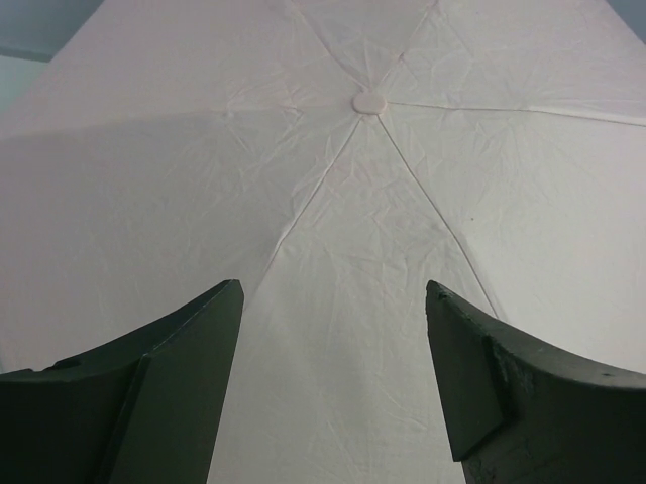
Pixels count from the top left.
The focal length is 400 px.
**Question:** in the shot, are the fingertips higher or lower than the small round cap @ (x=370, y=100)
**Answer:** lower

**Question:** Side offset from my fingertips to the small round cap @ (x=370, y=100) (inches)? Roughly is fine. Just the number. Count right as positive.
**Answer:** 1

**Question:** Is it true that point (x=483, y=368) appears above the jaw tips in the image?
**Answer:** no

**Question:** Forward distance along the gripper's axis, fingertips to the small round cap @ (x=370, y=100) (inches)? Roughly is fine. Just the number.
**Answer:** 6

